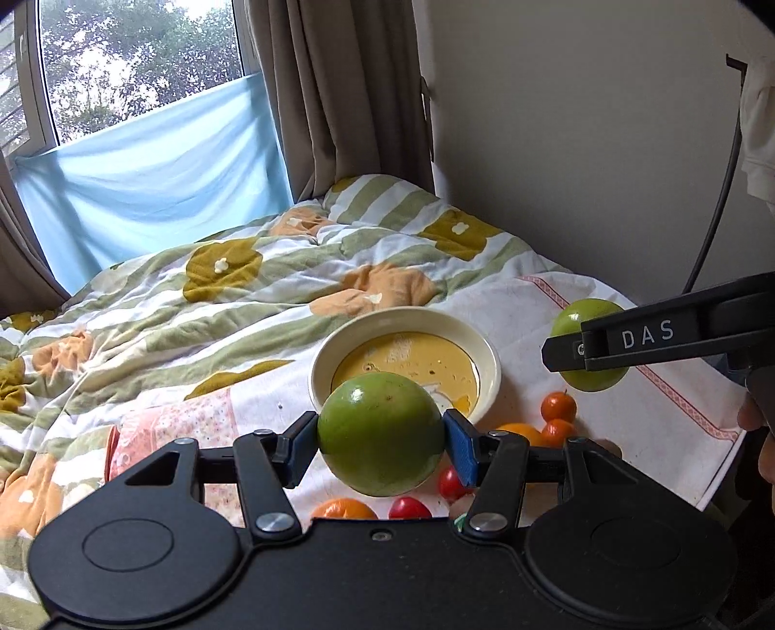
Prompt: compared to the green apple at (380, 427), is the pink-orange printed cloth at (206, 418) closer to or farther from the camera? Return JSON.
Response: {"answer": "farther"}

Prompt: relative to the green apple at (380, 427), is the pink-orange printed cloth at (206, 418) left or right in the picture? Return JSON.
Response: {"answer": "left"}

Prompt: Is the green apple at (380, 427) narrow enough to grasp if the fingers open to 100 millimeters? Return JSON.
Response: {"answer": true}

